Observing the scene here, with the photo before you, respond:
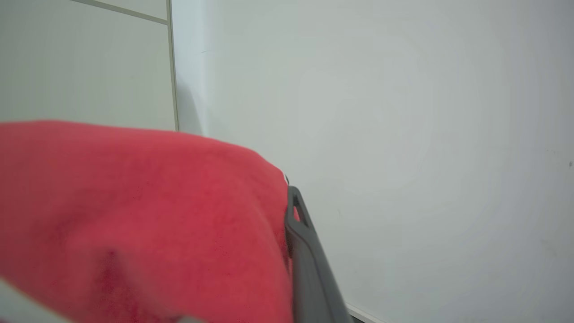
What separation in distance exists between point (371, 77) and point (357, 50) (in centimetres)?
6.3

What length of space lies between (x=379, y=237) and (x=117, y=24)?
2.402 feet

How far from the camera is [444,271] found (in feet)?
1.483

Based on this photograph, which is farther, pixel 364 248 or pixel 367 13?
pixel 364 248

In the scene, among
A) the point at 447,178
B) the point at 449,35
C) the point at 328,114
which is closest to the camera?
the point at 449,35

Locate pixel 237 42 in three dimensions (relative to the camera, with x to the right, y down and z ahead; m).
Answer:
(-0.137, -0.385, 0.615)

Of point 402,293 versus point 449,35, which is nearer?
point 449,35

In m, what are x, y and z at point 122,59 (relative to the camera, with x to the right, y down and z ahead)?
(-0.339, -0.245, 0.439)

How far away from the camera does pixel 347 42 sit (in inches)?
17.74

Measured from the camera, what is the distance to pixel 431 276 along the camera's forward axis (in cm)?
46.8

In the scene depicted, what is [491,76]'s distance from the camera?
1.098 ft

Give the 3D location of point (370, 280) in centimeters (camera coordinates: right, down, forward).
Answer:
(21.7, 26.3, 55.8)

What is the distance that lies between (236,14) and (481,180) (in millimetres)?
701

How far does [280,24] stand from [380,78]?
28.5 centimetres

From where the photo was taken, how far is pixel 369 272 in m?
0.555

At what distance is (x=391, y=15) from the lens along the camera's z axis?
390mm

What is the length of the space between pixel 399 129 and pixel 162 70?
1.778ft

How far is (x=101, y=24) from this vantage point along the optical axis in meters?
0.404

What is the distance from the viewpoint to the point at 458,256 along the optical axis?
0.430 m

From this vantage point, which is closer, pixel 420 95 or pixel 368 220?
pixel 420 95

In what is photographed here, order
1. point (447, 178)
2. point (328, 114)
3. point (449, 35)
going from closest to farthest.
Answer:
point (449, 35), point (447, 178), point (328, 114)

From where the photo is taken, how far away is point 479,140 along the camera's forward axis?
366mm

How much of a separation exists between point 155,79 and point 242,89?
233mm
